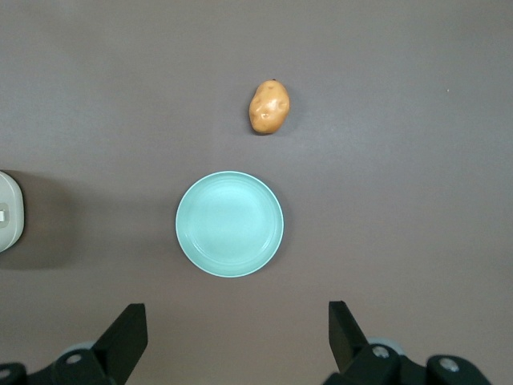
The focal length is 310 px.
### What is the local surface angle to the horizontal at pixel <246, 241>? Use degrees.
1

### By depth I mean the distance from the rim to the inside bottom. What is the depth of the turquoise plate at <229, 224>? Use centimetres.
1.4

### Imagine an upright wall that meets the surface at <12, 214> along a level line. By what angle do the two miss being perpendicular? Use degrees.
89

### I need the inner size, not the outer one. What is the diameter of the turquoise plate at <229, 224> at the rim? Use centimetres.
18.5

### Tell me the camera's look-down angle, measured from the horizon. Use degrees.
85

